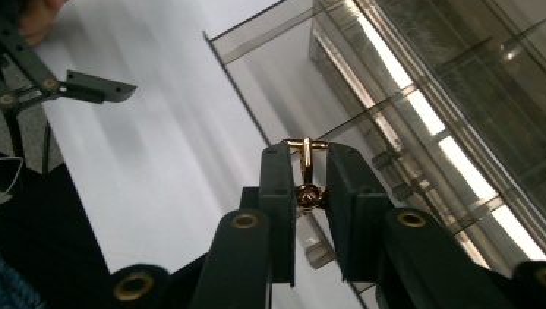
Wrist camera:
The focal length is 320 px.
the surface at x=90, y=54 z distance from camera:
28 centimeters
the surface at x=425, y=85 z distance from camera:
15 centimeters
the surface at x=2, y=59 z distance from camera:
19 centimeters
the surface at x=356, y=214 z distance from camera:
7 centimeters
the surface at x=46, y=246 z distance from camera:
32 centimeters
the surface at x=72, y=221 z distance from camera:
33 centimeters
